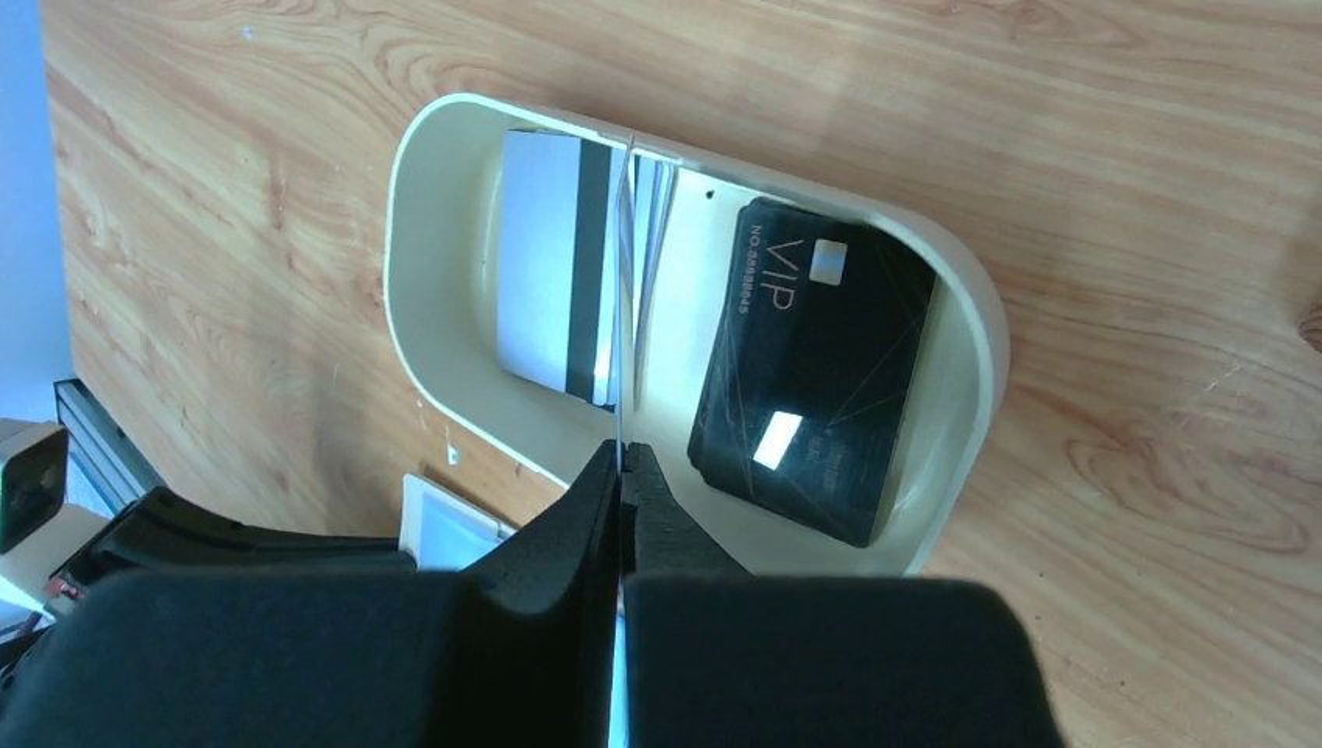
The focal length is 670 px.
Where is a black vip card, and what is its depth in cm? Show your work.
Pixel: (828, 292)
Edge pixels: (713, 351), (907, 393)
Apparent size = sqrt((907 - 713)^2 + (393 - 351)^2) = 198 px
Real size: about 5.6 cm
Distance from the camera = focal length * real size / apparent size = 670 * 5.6 / 198 = 18.9 cm
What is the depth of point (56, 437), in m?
0.276
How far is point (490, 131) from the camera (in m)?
0.224
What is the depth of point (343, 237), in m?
0.315
